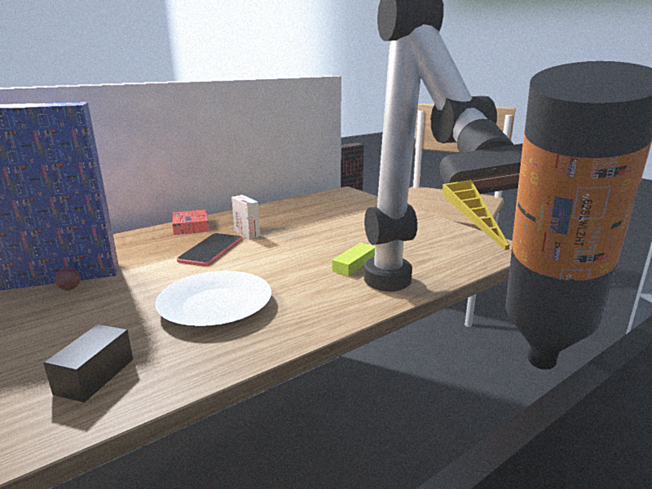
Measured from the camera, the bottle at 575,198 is 35.0 cm away.
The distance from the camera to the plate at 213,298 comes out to 78.1 cm.
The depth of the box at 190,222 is 107.0 cm.
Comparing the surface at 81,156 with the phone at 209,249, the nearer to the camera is the surface at 81,156.
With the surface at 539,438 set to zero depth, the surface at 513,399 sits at 120.9 cm.
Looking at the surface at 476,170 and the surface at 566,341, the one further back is the surface at 476,170.
